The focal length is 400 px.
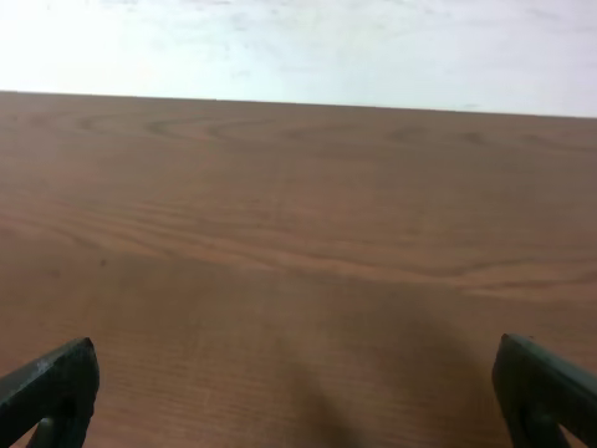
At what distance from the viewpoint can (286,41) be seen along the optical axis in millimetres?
553

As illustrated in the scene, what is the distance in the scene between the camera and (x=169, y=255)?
0.353m

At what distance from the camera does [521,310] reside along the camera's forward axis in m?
0.298

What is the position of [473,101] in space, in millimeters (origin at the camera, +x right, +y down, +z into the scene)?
(241, -169, 557)

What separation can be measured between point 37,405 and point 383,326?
244 millimetres

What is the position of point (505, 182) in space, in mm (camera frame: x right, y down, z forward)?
(220, -44, 430)

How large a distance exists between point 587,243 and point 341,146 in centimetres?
27.2

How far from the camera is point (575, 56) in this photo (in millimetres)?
501

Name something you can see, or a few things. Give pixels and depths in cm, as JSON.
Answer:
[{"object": "white wall", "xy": [296, 44], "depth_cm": 55.4}]

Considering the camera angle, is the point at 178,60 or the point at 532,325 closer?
the point at 532,325

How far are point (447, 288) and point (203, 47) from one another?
1.563 feet

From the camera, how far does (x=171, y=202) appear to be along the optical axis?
16.38 inches

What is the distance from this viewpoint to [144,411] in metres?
0.245

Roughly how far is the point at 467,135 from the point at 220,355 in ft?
1.355

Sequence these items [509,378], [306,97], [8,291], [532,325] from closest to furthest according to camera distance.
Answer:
[509,378] → [532,325] → [8,291] → [306,97]

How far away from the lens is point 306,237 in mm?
369

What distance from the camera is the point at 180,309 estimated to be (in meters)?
0.306

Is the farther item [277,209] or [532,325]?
[277,209]
